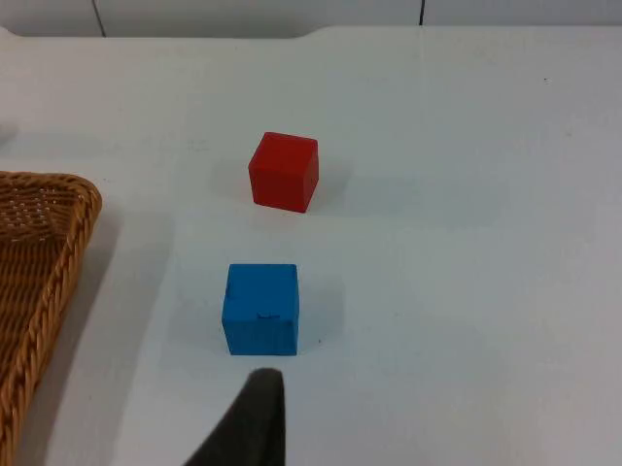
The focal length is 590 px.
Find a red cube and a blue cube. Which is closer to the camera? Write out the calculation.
Red cube: pixel (284, 172), depth ≈ 49.4 cm
Blue cube: pixel (260, 309), depth ≈ 40.2 cm
Compare the depths: 40.2 < 49.4
Closer: blue cube
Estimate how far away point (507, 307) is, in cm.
45.6
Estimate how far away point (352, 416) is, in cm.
40.3
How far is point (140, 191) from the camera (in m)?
0.55
